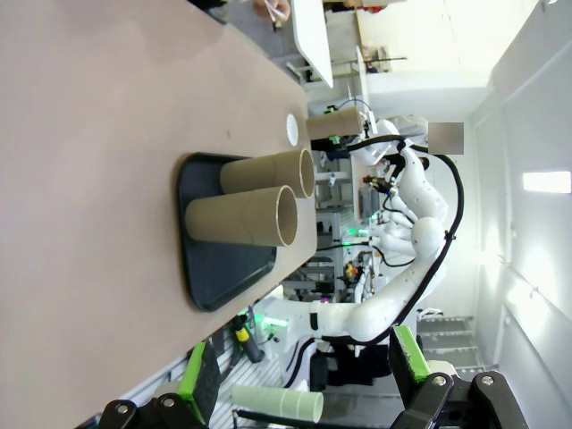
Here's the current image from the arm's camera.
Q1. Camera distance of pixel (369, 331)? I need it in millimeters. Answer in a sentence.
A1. Pixel (369, 331) is at a depth of 968 mm.

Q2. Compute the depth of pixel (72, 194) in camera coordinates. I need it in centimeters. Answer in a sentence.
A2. Pixel (72, 194) lies at roughly 29 cm from the camera.

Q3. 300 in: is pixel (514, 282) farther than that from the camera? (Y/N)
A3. N.

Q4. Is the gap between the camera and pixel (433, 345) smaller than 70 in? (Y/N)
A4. N.

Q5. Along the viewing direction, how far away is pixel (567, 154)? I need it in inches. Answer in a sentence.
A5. Pixel (567, 154) has a depth from the camera of 83 in.

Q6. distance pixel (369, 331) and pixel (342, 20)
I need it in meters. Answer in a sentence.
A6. As the crow flies, pixel (369, 331) to pixel (342, 20) is 3.88 m.

